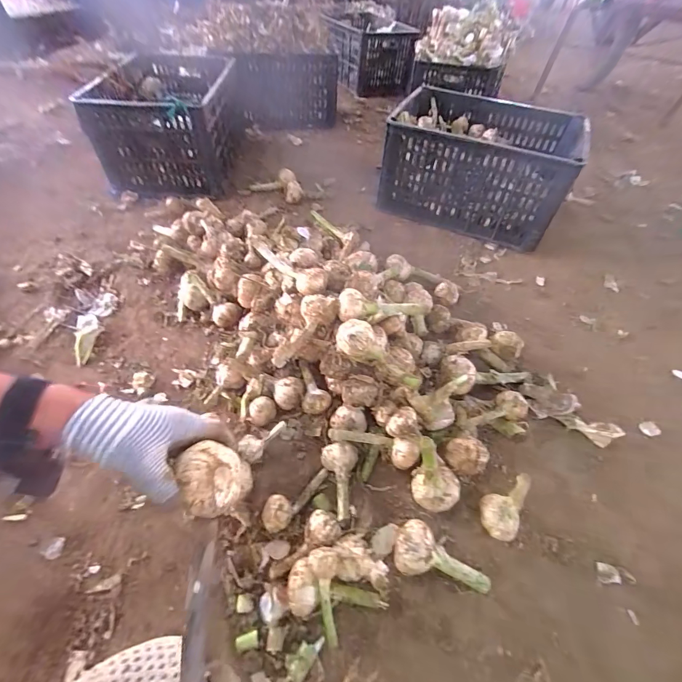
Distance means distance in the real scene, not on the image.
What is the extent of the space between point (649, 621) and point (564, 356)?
1.327ft

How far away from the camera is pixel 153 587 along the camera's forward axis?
0.406 meters

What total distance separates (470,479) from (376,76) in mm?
1628

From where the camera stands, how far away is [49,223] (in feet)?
2.739

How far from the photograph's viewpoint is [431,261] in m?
0.829

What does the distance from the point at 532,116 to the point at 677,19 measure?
1.280 meters

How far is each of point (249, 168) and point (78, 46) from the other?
145.0cm

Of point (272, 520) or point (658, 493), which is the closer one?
point (272, 520)

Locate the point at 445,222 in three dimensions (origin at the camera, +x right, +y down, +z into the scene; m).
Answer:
(0.275, -0.311, 0.901)

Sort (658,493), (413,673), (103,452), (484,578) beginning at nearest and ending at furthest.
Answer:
(103,452), (413,673), (484,578), (658,493)

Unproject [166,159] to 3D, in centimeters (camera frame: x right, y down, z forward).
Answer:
(-43.3, -45.1, 85.2)

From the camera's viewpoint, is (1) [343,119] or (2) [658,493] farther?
(1) [343,119]

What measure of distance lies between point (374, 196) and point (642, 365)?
74.1 cm

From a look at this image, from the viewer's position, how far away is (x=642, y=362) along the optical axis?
0.671 metres

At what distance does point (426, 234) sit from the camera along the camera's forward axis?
35.61 inches

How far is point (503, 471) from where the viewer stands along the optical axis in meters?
0.510

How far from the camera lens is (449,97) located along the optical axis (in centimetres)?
89.0

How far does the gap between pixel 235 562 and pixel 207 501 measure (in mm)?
183

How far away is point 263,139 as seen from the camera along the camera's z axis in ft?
3.837

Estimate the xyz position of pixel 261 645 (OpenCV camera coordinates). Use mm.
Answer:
(-87, 336, 379)

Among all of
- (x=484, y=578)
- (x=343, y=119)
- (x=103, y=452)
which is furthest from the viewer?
(x=343, y=119)

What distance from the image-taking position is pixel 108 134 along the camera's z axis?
0.814 metres

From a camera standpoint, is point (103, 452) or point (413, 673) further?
point (413, 673)
